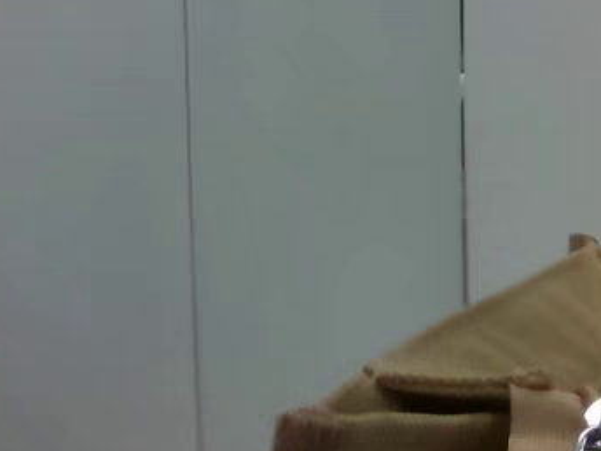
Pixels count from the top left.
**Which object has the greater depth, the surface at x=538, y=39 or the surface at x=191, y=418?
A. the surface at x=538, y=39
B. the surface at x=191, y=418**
A

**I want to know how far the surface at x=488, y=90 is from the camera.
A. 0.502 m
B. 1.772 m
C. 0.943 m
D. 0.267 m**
C

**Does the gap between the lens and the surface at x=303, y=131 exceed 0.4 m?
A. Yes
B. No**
A

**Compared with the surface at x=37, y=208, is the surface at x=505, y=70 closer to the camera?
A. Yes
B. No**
B

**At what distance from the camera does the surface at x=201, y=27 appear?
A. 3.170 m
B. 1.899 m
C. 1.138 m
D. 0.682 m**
D

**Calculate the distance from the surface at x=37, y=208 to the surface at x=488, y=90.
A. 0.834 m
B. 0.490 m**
B

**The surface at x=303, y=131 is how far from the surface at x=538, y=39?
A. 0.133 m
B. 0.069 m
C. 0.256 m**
C

